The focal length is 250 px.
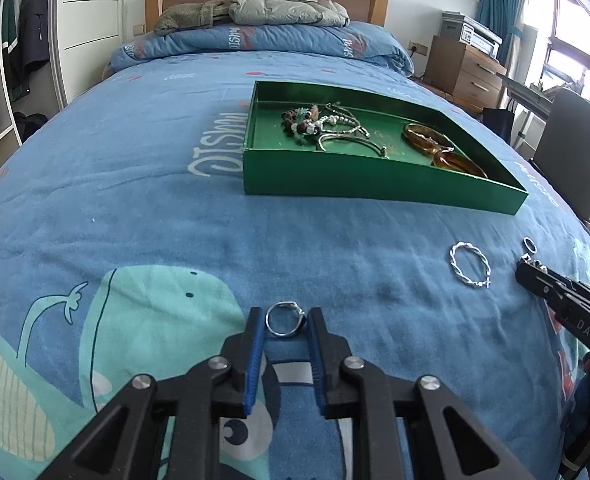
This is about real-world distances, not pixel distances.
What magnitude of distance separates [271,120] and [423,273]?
22.8cm

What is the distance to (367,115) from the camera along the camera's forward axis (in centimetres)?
32.2

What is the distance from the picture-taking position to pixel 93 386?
0.081 metres

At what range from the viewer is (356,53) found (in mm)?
989

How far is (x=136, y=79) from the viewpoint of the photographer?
0.508m

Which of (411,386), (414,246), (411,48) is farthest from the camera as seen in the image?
(411,48)

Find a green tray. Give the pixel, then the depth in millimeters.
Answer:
(331, 173), 167 millimeters

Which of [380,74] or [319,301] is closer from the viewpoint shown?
[319,301]

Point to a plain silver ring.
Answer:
(529, 243)

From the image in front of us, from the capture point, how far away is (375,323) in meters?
0.123

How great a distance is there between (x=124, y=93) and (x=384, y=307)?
625 millimetres

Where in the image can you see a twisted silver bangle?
(470,265)

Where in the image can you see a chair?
(574, 146)

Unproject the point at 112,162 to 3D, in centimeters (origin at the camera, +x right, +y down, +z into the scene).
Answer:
(-17.9, -7.8, 19.5)

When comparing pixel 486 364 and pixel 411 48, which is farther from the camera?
pixel 411 48

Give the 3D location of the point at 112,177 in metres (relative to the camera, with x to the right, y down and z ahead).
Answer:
(-0.162, -0.057, 0.179)

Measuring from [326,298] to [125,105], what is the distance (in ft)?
1.505

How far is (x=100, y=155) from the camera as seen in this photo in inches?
8.15

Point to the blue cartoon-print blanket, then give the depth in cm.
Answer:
(145,216), 15.2 cm

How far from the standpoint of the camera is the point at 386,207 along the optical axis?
0.181 meters

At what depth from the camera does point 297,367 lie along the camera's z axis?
0.106 m

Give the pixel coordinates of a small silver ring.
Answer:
(285, 320)

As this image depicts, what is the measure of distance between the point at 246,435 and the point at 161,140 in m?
0.263
